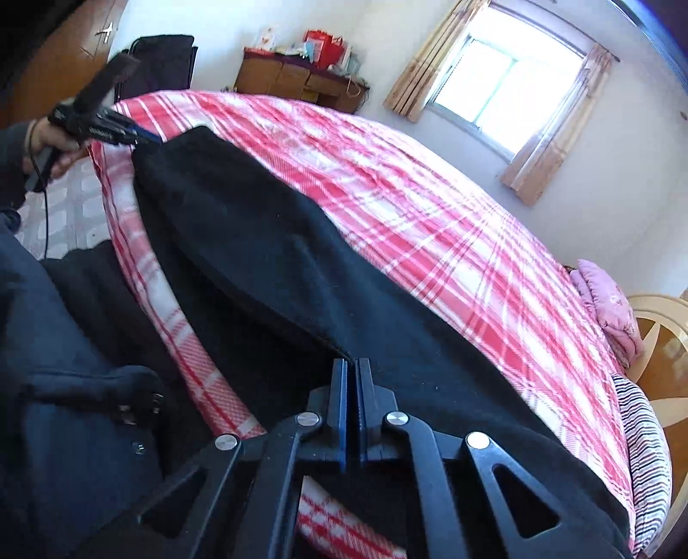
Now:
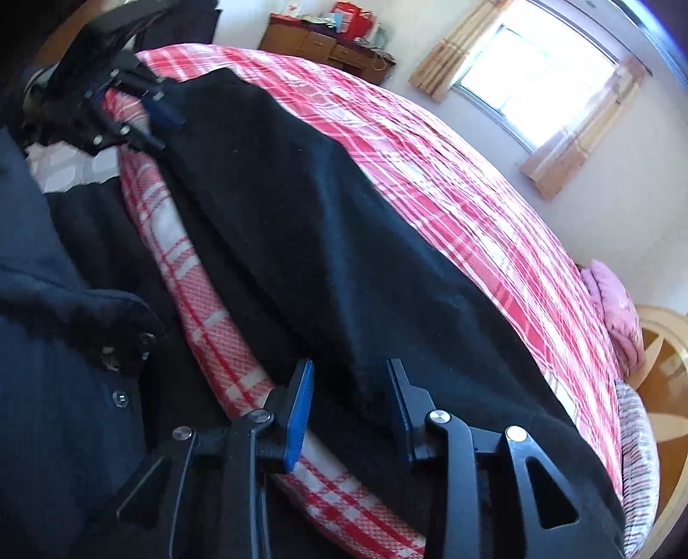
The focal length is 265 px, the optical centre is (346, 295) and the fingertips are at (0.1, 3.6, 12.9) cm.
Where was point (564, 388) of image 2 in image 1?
[545, 403]
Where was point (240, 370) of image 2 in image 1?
[237, 420]
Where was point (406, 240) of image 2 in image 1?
[375, 288]
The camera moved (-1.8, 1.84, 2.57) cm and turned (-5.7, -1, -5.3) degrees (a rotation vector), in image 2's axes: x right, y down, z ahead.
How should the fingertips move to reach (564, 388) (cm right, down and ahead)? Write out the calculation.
In image 1: (545, 403)
Lens distortion: too large to triangulate
Estimated depth ~ 19.8 cm
Right of the camera ~ 23.5 cm
Down from the camera ~ 10.0 cm
From the fingertips = (right, down, depth) - fingertips = (23.5, 10.0, 19.8) - (0.1, 3.6, 12.9) = (23.4, 6.4, 6.9) cm
Between the fingers? no
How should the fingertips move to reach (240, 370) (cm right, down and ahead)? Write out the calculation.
In image 1: (237, 420)
Lens distortion: too large to triangulate
Estimated depth ~ 12.3 cm
Right of the camera ~ -5.4 cm
Down from the camera ~ 3.8 cm
From the fingertips = (right, down, depth) - fingertips = (-5.4, 3.8, 12.3) - (0.1, 3.6, 12.9) = (-5.5, 0.2, -0.6) cm
Between the fingers? no
